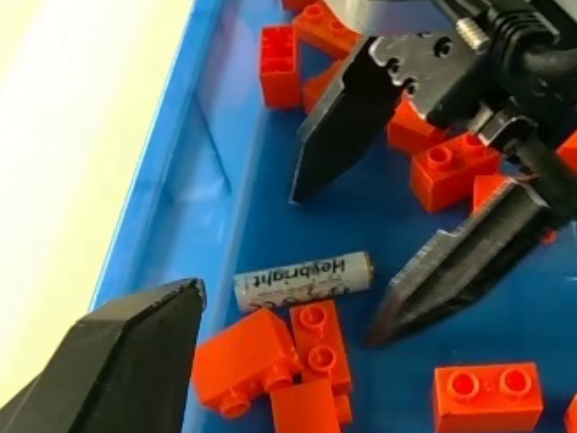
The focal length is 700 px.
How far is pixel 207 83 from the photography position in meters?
0.24

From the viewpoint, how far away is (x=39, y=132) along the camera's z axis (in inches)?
11.94

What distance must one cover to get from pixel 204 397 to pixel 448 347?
0.08 metres

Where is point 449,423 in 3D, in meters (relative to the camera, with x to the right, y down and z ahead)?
(0.046, 0.060, 0.194)

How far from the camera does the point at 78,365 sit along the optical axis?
0.07m

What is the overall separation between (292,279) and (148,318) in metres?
0.15

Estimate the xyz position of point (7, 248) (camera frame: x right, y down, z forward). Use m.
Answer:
(-0.101, 0.012, 0.266)

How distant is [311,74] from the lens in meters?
0.30

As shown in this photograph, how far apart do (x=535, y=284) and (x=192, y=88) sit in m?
0.13

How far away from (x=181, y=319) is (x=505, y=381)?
12.7 cm

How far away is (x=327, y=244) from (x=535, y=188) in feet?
0.32

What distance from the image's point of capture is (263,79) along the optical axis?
0.917ft

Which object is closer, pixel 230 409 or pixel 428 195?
pixel 230 409

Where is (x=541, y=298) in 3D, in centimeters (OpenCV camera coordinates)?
(8.6, 2.8, 22.7)

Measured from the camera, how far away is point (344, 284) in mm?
227

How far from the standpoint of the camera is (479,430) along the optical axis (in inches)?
7.78

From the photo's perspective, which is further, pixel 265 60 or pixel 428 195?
pixel 265 60

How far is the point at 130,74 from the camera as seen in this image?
0.32 metres

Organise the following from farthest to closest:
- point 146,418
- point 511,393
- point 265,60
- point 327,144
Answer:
point 265,60, point 327,144, point 511,393, point 146,418

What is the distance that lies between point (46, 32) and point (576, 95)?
26.5 cm

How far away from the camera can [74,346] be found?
7.5cm

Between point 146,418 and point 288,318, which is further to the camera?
point 288,318

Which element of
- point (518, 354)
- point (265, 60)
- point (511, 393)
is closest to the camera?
point (511, 393)
